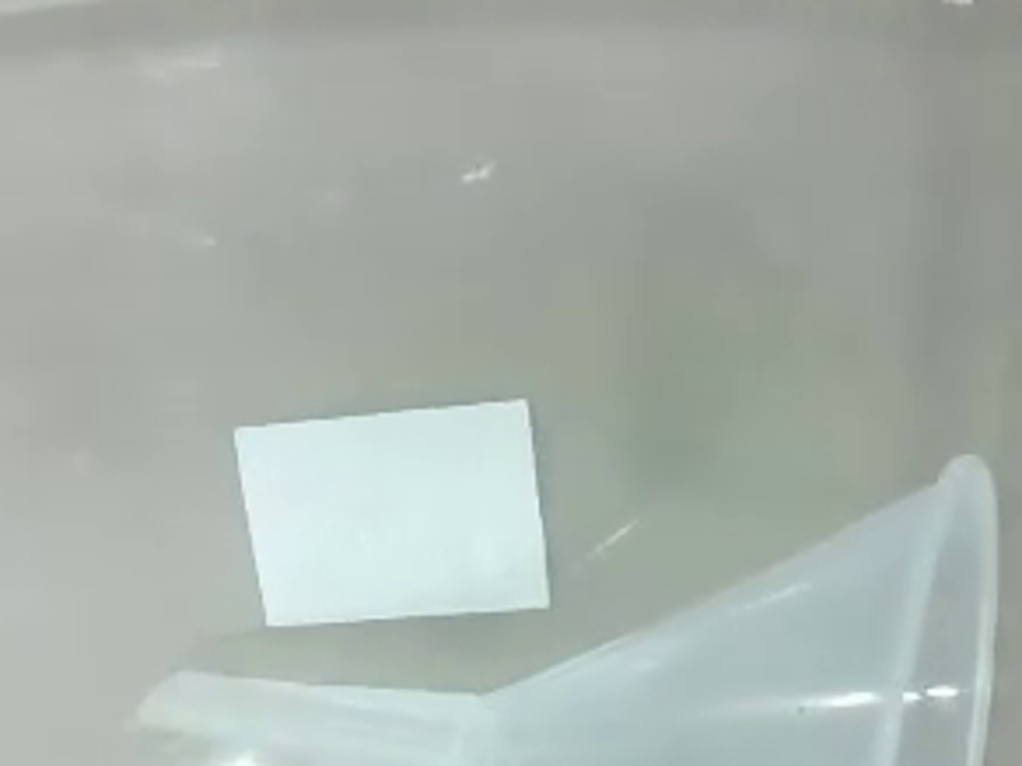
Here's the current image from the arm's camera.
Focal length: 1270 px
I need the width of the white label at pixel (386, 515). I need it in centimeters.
~3.5 cm
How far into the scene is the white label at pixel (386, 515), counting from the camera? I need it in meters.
~0.211 m
